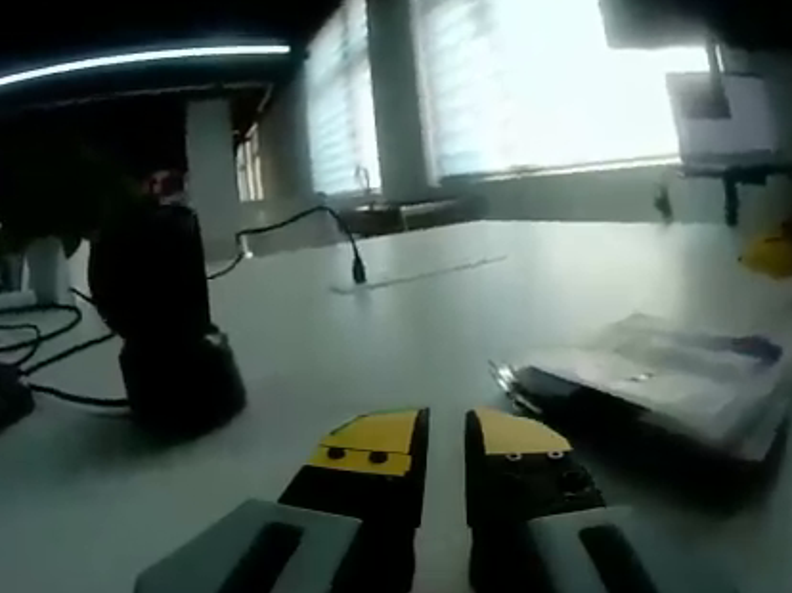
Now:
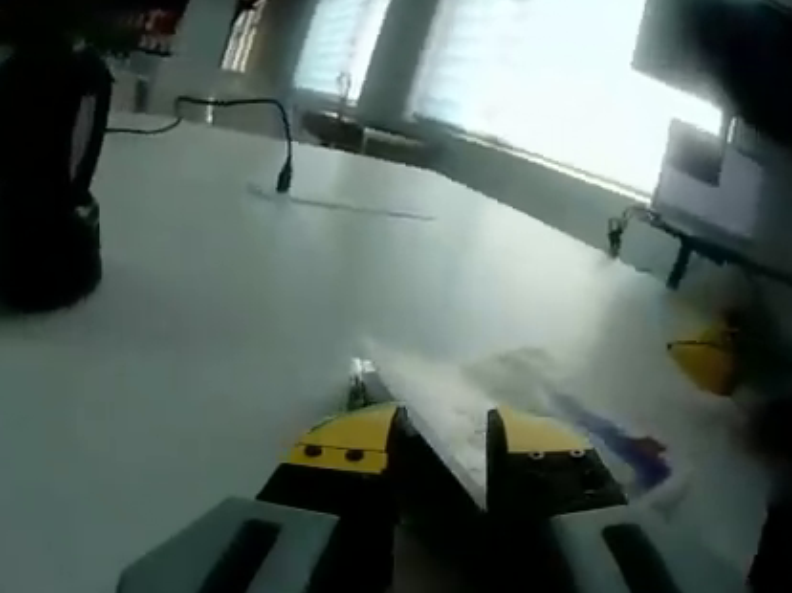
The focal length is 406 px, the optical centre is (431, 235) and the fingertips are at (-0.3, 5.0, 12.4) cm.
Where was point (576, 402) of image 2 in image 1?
[686, 334]
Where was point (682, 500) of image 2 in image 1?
out of view
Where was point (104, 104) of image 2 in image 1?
[201, 243]
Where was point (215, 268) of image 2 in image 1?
[338, 357]
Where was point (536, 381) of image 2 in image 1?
[645, 332]
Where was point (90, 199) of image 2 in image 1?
[216, 329]
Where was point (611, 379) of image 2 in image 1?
[707, 308]
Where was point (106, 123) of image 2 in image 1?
[204, 259]
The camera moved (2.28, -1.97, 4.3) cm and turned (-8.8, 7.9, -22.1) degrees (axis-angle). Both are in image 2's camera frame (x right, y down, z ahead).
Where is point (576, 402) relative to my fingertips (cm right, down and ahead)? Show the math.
Same point in image 1: (686, 334)
Lens distortion: too large to triangulate
Depth by eye ≈ 25.0 cm
Right of the camera ≈ 10.0 cm
Down from the camera ≈ 11.6 cm
Offset = (right, down, depth) - fingertips = (10.0, 11.6, 25.0) - (-0.3, 5.0, 12.4) = (10.3, 6.6, 12.6) cm
If I closed now, would that point be between the fingertips? no
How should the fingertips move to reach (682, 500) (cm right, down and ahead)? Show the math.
Same point in image 1: out of view, so can't triangulate
Depth by eye ≈ 16.1 cm
Right of the camera ≈ 14.3 cm
Down from the camera ≈ 15.2 cm
Offset = (right, down, depth) - fingertips = (14.3, 15.2, 16.1) - (-0.3, 5.0, 12.4) = (14.6, 10.2, 3.7) cm
If I closed now, would that point be between the fingertips? no
